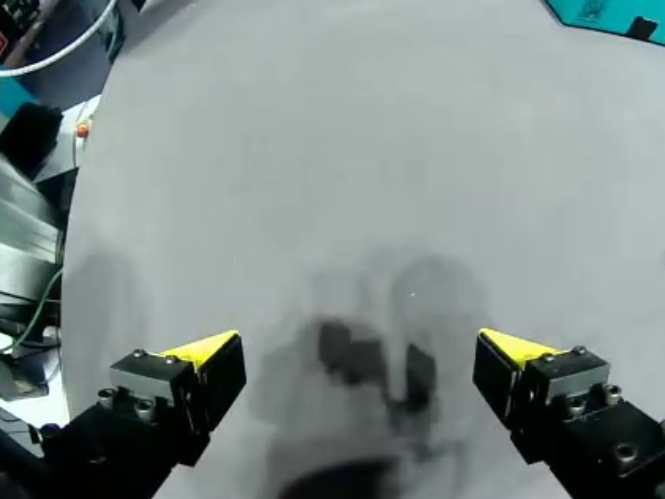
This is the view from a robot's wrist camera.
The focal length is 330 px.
> what depth is pixel (280, 368) at
A rough figure will do.
24 cm.
> Is the table near (319, 92) more distant from the camera than 72 cm? (Y/N)
N.
> Work out how far pixel (195, 280) is from the camera's viewpoint. A rough figure will do.
26 cm.
